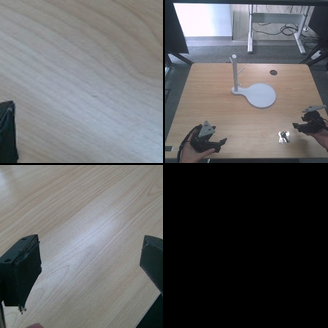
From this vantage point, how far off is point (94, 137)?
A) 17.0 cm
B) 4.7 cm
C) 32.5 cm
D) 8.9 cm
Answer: A)
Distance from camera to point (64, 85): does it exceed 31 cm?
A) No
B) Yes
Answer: A)
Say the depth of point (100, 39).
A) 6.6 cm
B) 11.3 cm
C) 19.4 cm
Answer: C)
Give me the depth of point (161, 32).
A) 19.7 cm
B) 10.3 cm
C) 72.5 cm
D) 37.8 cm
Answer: A)
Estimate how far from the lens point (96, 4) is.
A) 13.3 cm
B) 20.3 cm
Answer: B)
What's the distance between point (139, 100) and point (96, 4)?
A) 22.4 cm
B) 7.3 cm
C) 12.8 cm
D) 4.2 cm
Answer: B)
